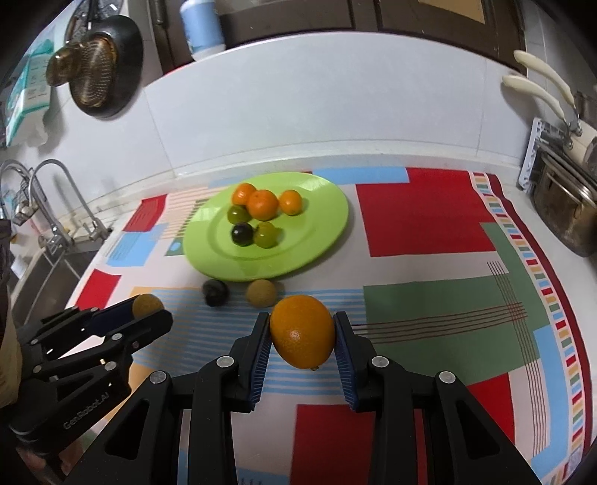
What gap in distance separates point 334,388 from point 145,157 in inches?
19.78

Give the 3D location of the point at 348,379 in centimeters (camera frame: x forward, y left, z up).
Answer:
(7.3, -1.7, -4.4)

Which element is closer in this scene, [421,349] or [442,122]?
[421,349]

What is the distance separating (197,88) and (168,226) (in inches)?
9.41

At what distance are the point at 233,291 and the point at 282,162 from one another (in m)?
0.231

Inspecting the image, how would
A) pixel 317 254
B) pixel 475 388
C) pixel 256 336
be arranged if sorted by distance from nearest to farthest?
pixel 256 336 → pixel 475 388 → pixel 317 254

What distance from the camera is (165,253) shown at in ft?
0.971

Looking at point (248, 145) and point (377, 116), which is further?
point (248, 145)

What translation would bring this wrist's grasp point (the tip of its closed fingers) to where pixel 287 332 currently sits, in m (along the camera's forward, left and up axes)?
(-0.031, 0.007, 0.003)

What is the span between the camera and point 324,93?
0.279 m

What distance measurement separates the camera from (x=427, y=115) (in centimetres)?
27.9

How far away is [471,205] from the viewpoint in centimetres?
27.5

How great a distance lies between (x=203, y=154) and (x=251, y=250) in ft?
0.779

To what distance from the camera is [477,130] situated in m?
0.271

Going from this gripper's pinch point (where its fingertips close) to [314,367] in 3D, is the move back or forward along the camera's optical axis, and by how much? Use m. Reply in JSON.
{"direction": "back", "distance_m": 0.027}

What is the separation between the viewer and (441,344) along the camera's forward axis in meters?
0.160

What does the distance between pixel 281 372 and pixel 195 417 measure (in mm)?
132

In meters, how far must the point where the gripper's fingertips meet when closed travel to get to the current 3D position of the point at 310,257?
0.101

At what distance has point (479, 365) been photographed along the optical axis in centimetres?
13.7

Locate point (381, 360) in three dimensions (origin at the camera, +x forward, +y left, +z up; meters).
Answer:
(0.074, -0.029, -0.037)

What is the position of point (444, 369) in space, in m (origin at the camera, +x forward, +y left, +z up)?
(0.144, -0.117, -0.092)

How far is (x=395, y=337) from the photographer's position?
0.174 m

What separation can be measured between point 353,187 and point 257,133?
18.0 cm

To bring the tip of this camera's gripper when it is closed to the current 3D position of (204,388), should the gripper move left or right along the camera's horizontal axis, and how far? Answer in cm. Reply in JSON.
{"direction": "left", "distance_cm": 3.1}

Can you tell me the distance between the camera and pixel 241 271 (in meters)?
0.227

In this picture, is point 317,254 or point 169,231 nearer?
point 317,254

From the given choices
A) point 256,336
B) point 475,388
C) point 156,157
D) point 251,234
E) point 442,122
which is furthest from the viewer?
point 156,157
